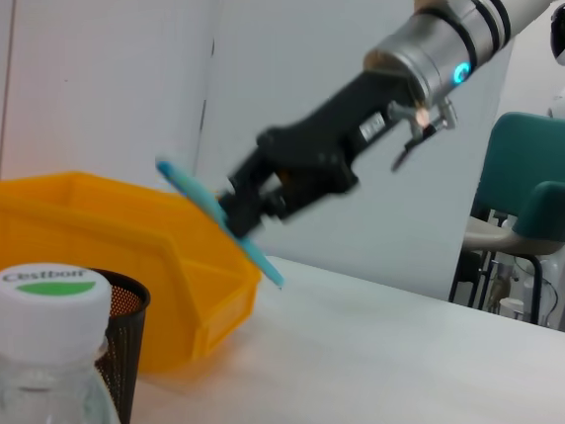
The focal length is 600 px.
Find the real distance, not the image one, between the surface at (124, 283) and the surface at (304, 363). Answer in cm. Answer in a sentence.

The distance separating the surface at (124, 283) and the surface at (304, 363) is roughly 23 cm.

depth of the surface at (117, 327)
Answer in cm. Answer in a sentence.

The surface at (117, 327) appears at a camera distance of 34 cm.

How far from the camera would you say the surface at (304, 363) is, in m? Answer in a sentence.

The depth of the surface at (304, 363) is 0.56 m.

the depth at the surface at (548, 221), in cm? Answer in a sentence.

The range from the camera to the surface at (548, 221) is 134 cm.

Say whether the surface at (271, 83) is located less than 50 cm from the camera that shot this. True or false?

False.

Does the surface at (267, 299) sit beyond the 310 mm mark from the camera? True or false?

True.

